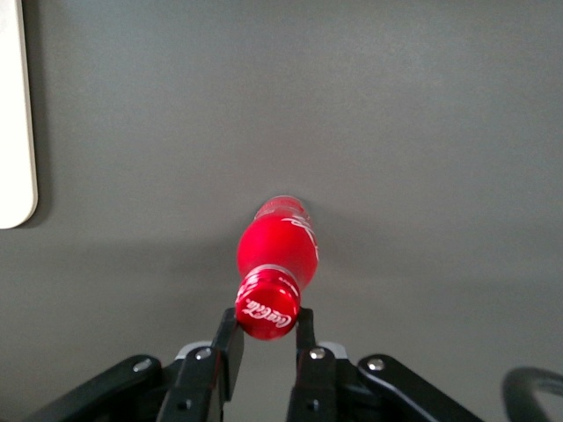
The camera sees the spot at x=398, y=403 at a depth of 9cm.
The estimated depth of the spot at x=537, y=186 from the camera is 31cm.
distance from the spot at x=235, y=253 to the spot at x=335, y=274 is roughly 10cm
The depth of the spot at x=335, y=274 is 33cm.
